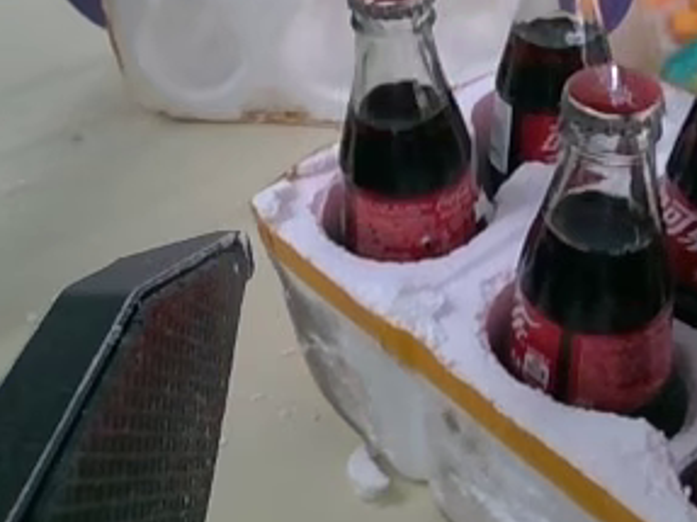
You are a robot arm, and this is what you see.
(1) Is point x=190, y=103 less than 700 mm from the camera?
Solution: Yes.
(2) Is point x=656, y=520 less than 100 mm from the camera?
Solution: No.
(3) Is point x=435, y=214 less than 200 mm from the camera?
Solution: No.
